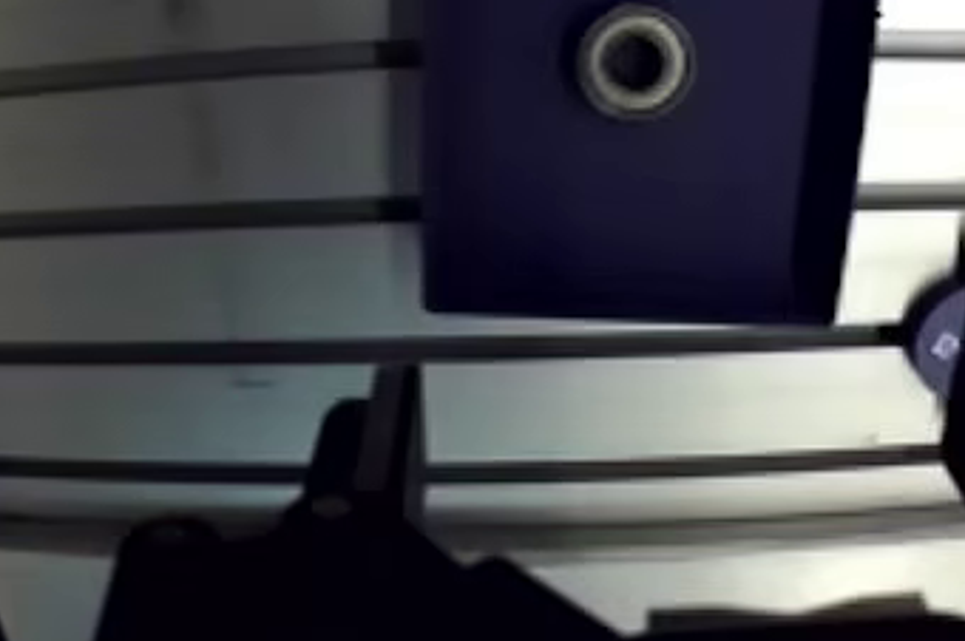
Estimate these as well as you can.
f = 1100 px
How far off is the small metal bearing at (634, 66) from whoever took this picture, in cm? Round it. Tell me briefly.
The range from the camera to the small metal bearing at (634, 66) is 31 cm.
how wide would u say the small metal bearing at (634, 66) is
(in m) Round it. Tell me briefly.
In reality, the small metal bearing at (634, 66) is 0.03 m wide.
